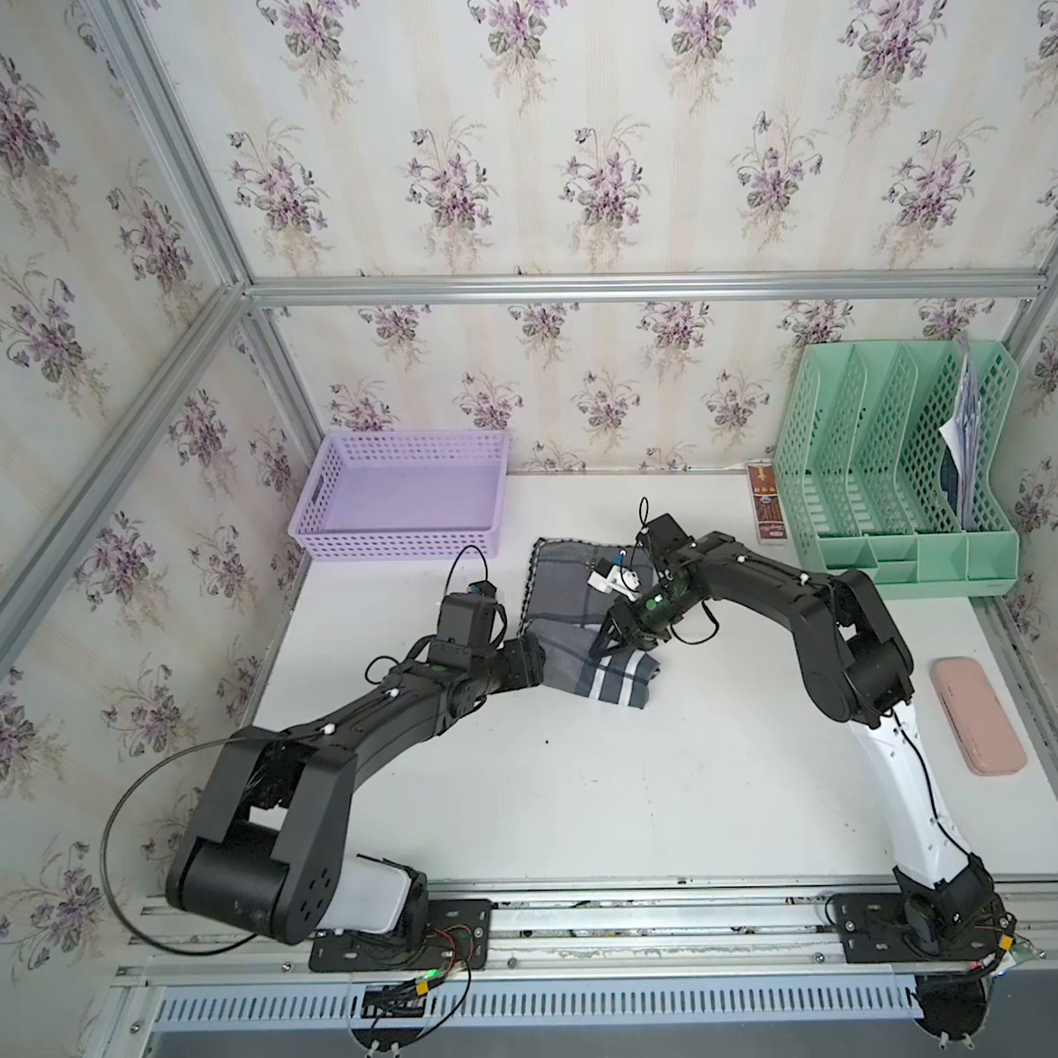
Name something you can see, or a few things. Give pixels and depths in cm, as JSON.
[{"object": "white papers in organizer", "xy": [960, 433], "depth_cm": 93.1}, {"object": "purple perforated plastic basket", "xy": [362, 488], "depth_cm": 122.3}, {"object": "green plastic file organizer", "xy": [894, 459], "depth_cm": 109.7}, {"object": "pink flat case", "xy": [991, 746], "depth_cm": 87.4}]
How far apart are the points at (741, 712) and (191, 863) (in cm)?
67.6
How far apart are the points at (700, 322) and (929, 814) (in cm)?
77.0
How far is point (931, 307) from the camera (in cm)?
103.1
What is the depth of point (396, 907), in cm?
63.1
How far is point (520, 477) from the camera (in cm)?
125.2
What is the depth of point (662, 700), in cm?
92.7
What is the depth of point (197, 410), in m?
0.892
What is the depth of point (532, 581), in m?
1.069
